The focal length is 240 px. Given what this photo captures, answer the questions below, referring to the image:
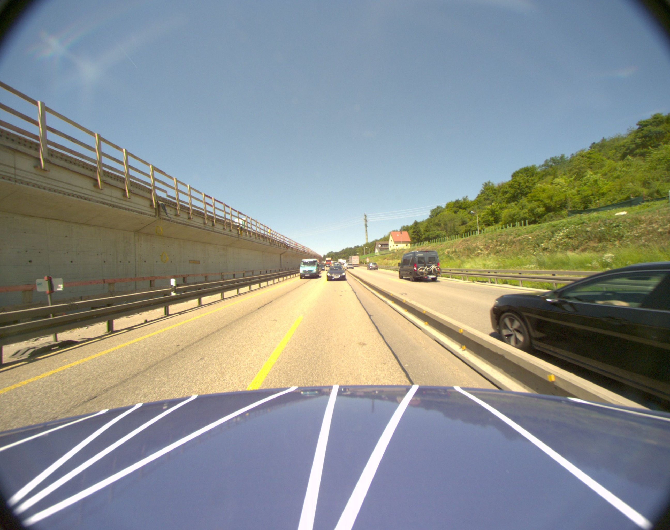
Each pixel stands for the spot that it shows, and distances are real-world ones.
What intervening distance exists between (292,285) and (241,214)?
801cm

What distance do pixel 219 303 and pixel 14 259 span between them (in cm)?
619

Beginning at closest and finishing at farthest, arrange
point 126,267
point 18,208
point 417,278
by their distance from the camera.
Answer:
1. point 18,208
2. point 126,267
3. point 417,278

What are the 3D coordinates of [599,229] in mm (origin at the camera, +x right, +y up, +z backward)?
(25230, 3608, -22584)

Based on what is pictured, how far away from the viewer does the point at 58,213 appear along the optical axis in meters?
7.79

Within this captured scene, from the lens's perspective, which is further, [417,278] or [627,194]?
[627,194]

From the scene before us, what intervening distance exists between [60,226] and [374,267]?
4314cm

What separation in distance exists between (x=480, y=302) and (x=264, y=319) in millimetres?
8186

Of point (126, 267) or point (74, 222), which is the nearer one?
point (74, 222)

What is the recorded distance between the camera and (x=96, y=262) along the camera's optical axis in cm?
948

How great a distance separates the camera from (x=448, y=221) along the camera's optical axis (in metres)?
76.2

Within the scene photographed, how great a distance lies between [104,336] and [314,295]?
27.8 feet

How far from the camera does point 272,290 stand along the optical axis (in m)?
16.3

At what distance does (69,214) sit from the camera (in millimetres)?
8083

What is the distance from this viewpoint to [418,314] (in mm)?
5431

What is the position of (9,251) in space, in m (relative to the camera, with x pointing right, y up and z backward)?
(-9.70, 0.46, -6.98)

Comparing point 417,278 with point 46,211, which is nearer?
point 46,211

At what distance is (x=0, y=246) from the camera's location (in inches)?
268

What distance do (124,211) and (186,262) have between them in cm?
597

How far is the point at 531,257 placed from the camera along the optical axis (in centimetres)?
2597

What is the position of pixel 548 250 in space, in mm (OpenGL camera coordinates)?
(23082, 1878, -25538)

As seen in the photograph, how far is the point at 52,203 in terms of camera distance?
7.31 metres

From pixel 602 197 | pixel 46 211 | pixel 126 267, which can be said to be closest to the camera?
pixel 46 211
